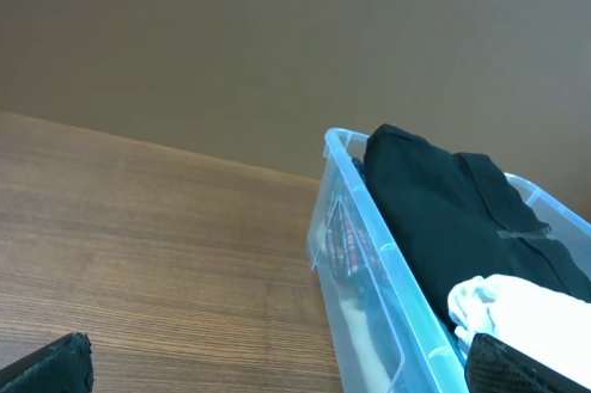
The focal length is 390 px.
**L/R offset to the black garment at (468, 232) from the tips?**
right: 160 millimetres

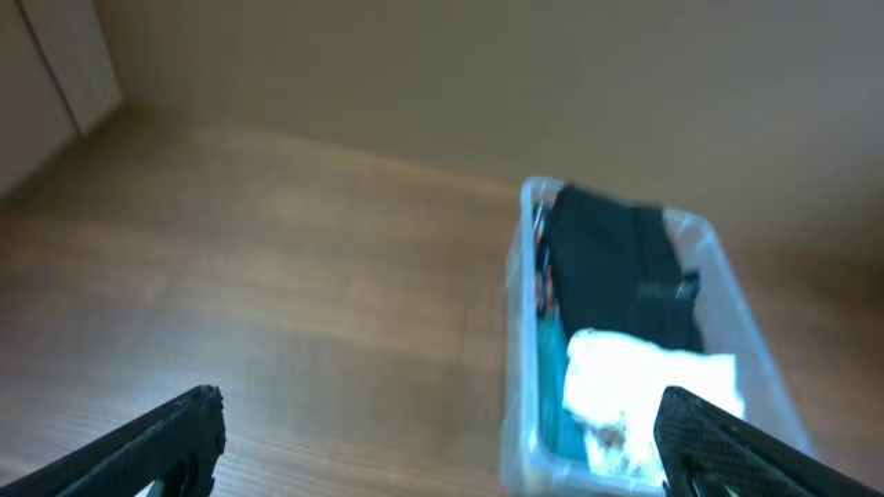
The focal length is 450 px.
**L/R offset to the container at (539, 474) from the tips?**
right: 79 millimetres

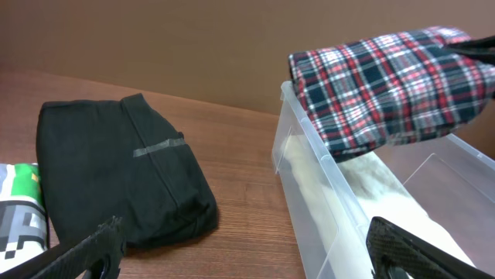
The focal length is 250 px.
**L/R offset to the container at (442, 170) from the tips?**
right: 306 millimetres

